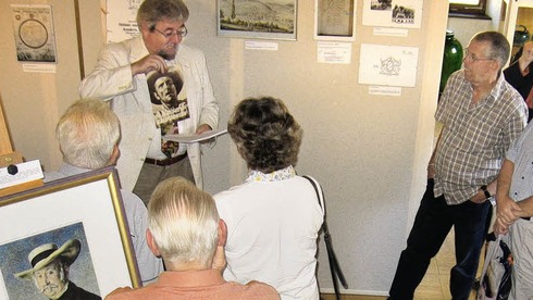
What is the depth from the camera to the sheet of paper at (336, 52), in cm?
304.3
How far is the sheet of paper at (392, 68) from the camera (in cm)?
306.2
